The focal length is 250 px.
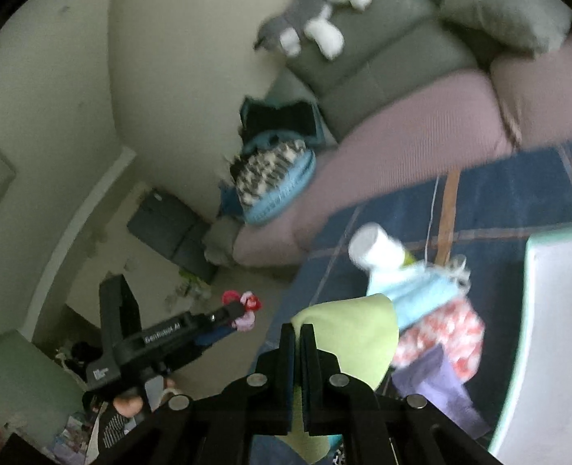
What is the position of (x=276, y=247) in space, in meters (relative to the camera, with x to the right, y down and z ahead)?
(-0.040, 0.064, 1.081)

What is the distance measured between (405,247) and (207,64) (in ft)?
5.910

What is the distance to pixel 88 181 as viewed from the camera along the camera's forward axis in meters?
2.785

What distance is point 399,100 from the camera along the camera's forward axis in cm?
77.7

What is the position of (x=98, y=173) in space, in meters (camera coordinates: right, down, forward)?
(-2.796, -0.993, 2.930)

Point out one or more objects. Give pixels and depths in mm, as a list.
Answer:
- white-capped bottle (379, 248): 265 mm
- yellow-green cloth (354, 336): 124 mm
- purple packet (436, 385): 155 mm
- light blue face mask (416, 293): 219 mm

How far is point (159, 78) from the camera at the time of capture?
171.2cm

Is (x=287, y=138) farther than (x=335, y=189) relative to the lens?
Yes

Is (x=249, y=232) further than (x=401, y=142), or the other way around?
(x=249, y=232)

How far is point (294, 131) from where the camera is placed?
3.695 feet

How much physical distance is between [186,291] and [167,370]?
14.647ft

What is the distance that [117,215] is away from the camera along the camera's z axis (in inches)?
149.11

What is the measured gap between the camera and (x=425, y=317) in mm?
205

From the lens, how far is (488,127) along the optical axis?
13.67 inches

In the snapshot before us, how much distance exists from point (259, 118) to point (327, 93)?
1.415 feet

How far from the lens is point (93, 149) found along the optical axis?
98.74 inches

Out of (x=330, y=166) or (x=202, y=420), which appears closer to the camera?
(x=202, y=420)

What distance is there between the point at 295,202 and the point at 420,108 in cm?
60.8
